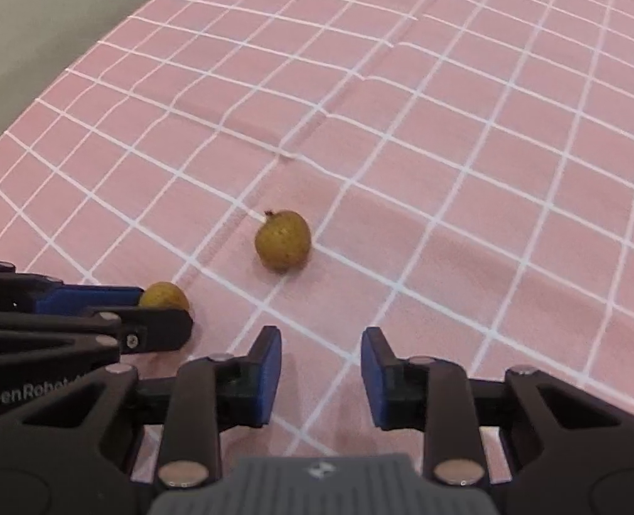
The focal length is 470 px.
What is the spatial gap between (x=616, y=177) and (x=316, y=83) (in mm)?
188

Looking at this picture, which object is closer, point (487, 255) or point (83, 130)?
point (487, 255)

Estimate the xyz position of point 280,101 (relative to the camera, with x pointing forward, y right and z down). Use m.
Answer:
(0.276, -0.023, -0.095)

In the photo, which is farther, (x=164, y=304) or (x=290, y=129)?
(x=290, y=129)

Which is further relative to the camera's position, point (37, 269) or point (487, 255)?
point (37, 269)

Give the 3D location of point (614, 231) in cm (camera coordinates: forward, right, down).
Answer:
(20.4, 15.1, -1.1)

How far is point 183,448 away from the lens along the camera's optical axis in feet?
0.217

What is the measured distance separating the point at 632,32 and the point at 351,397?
1.108ft

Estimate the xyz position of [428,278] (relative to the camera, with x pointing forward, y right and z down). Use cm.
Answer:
(20.8, 5.0, 1.0)

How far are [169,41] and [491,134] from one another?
10.14 inches

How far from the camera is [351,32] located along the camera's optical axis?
0.303 meters

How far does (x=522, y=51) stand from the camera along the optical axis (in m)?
0.274

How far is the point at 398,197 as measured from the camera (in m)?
0.231

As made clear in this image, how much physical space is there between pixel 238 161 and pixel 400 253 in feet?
0.349

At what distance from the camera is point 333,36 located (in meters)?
0.303

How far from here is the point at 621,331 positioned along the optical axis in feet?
0.592

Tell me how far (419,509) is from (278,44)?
31.6cm

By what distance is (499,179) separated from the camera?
0.748ft

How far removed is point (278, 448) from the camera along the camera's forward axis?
0.596 ft

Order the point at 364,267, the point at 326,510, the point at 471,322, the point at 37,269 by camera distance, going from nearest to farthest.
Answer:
the point at 326,510, the point at 471,322, the point at 364,267, the point at 37,269

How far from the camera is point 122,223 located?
249 millimetres

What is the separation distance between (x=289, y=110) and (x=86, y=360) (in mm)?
196

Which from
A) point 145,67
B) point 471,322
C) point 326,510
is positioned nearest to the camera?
point 326,510
